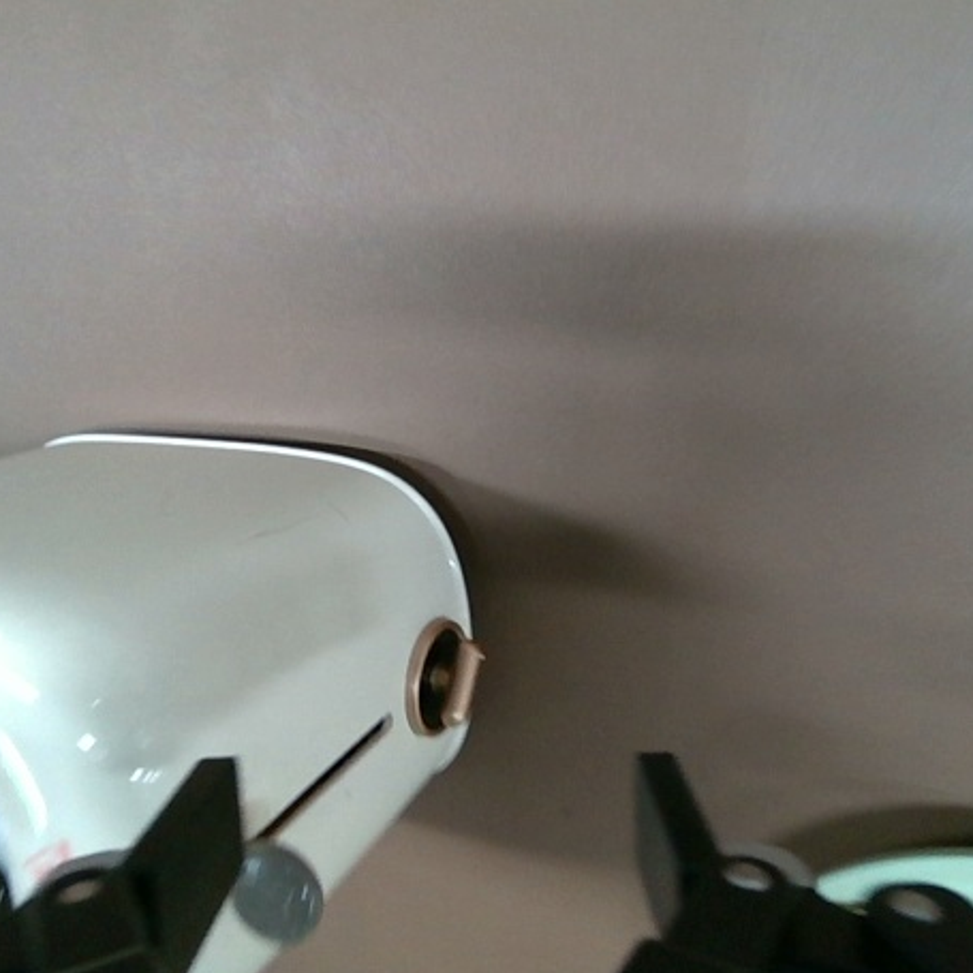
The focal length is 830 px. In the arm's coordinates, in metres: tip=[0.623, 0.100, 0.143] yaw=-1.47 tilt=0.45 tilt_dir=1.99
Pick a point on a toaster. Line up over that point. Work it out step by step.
Toaster: pixel (170, 608)
Spot straight below the gripper: (646, 528)
Gap right in the image ≈ -0.088 m
Gap up in the image ≈ 0.008 m (measured in the arm's xy plane; from this camera angle, the point appears below the landing spot)
Image right, in the arm's axes = (cos(yaw), sin(yaw)) = (cos(-1.47), sin(-1.47)) = (0.101, -0.995)
Image up, in the arm's axes = (-sin(yaw), cos(yaw)) = (0.995, 0.101)
Move = gap right · image right + gap up · image up = -0.088 · (0.101, -0.995) + 0.008 · (0.995, 0.101) = (-0.001, 0.088) m
Goal = tip + move = (0.623, 0.100) + (-0.001, 0.088) = (0.622, 0.188) m
Distance to move = √((-0.001)² + 0.088²) = 0.088 m
Lined up already (within 0.02 m)? 0.088 ≥ 0.02, so no
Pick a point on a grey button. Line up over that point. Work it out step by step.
Grey button: pixel (276, 899)
Spot straight below the gripper: (646, 528)
Gap right in the image ≈ -0.044 m
Gap up in the image ≈ -0.046 m
Image right, in the arm's axes = (cos(yaw), sin(yaw)) = (cos(-1.47), sin(-1.47)) = (0.101, -0.995)
Image up, in the arm's axes = (-sin(yaw), cos(yaw)) = (0.995, 0.101)
Move = gap right · image right + gap up · image up = -0.044 · (0.101, -0.995) + (-0.046) · (0.995, 0.101) = (-0.050, 0.039) m
Goal = tip + move = (0.623, 0.100) + (-0.050, 0.039) = (0.573, 0.139) m
Distance to move = √((-0.050)² + 0.039²) = 0.063 m
Lined up already (within 0.02 m)? 0.063 ≥ 0.02, so no
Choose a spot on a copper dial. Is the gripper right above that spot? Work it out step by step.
Copper dial: pixel (448, 676)
Spot straight below the gripper: (646, 528)
Gap right in the image ≈ -0.056 m
Gap up in the image ≈ -0.047 m
Image right, in the arm's axes = (cos(yaw), sin(yaw)) = (cos(-1.47), sin(-1.47)) = (0.101, -0.995)
Image up, in the arm's axes = (-sin(yaw), cos(yaw)) = (0.995, 0.101)
Move = gap right · image right + gap up · image up = -0.056 · (0.101, -0.995) + (-0.047) · (0.995, 0.101) = (-0.052, 0.051) m
Goal = tip + move = (0.623, 0.100) + (-0.052, 0.051) = (0.571, 0.151) m
Distance to move = √((-0.052)² + 0.051²) = 0.073 m
Lined up (within 0.02 m)? 0.073 ≥ 0.02, so no
